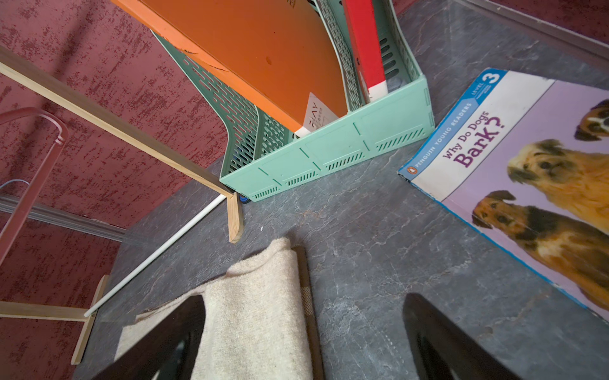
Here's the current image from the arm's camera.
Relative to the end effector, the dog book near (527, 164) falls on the right.
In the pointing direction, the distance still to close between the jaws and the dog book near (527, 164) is 5.1 inches.
